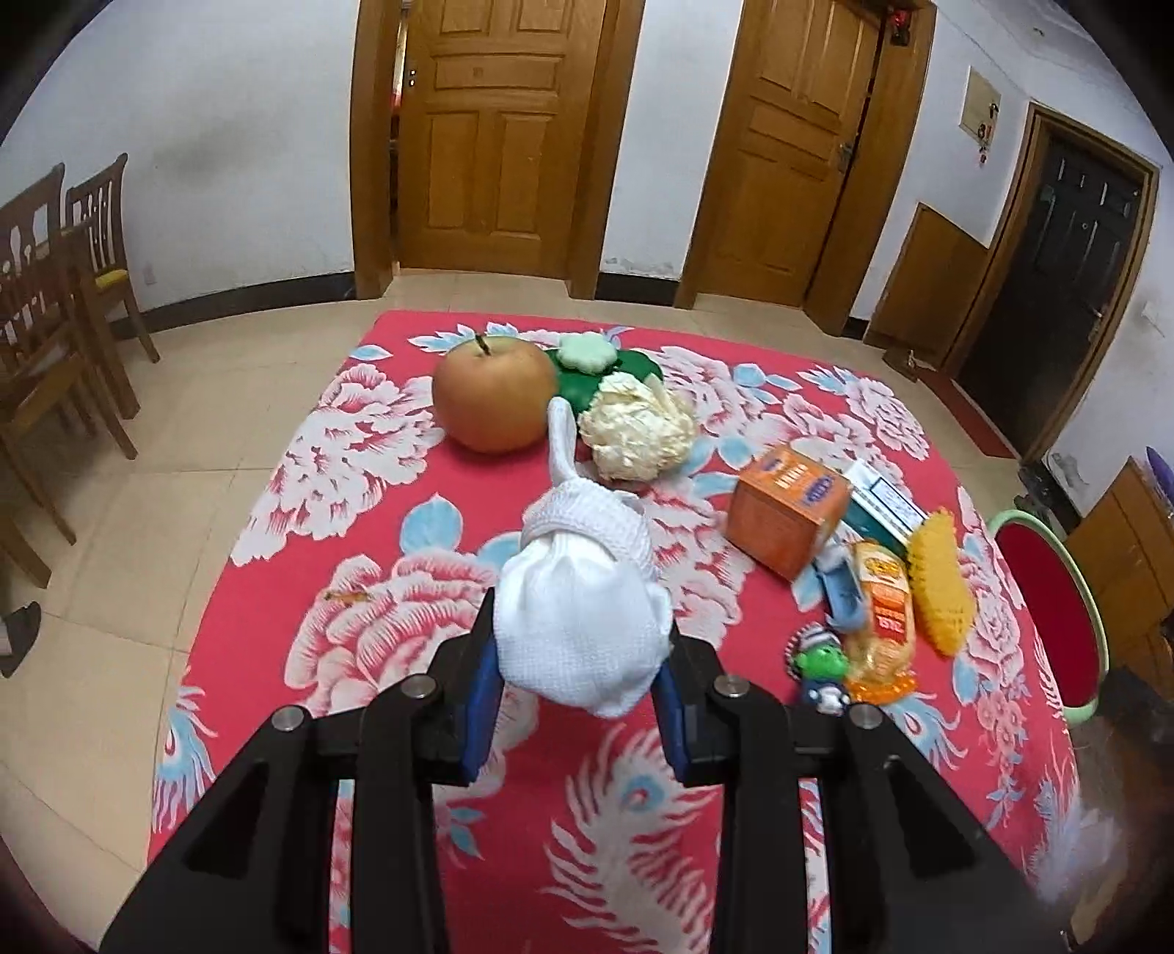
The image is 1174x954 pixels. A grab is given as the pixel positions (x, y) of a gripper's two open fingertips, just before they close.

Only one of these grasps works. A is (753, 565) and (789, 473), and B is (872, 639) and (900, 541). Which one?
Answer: A

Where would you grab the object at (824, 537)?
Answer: [[725, 477], [839, 556]]

